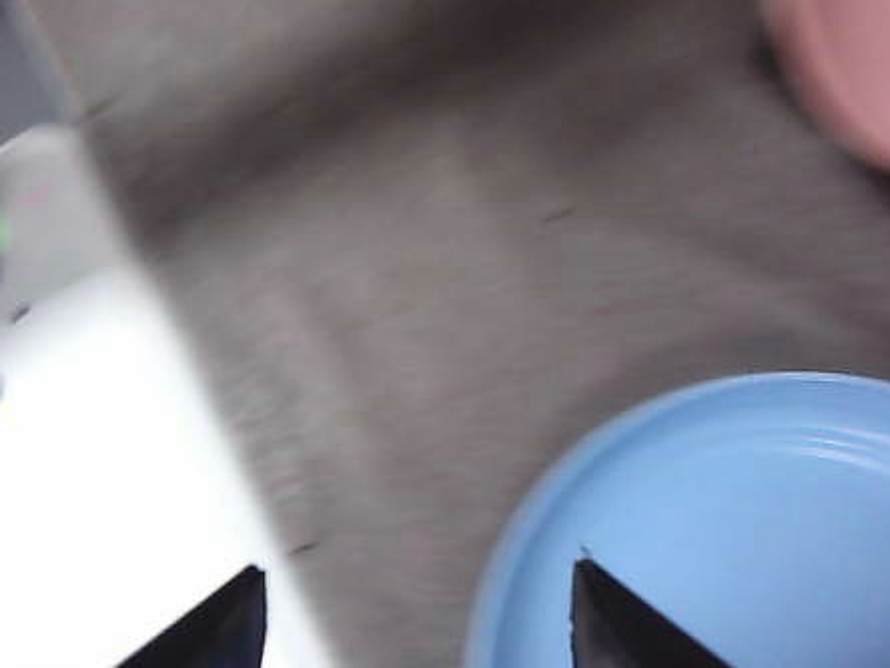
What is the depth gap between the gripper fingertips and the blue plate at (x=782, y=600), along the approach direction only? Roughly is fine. 138 millimetres
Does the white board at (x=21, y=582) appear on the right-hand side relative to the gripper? no
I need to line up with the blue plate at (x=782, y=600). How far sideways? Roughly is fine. 115 millimetres right
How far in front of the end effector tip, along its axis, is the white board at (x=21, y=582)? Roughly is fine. 181 millimetres
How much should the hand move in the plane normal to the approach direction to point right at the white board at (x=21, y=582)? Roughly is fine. 146 millimetres left / 120 millimetres down
